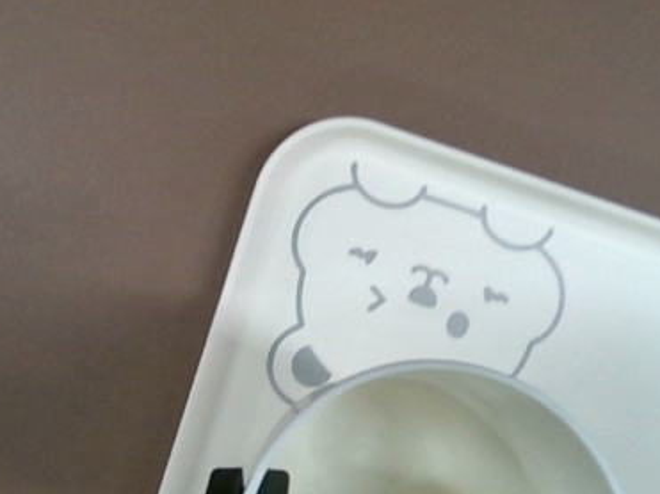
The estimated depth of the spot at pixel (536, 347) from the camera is 10.1 in.
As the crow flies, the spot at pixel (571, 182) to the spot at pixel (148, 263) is 6.2 in.
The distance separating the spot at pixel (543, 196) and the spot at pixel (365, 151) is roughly 2.6 in.
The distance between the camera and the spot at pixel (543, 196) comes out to 10.1 in.
